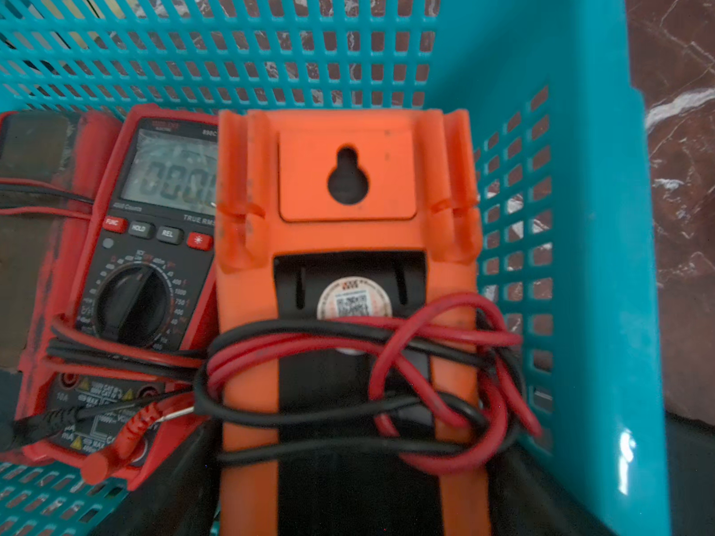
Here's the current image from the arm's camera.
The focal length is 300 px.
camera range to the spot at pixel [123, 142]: 155 mm
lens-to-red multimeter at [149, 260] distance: 142 mm
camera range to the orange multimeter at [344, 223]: 75 mm
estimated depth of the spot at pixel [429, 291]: 75 mm
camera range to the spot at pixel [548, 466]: 93 mm
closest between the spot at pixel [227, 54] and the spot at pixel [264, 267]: the spot at pixel [264, 267]
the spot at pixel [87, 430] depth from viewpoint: 137 mm
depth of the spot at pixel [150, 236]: 144 mm
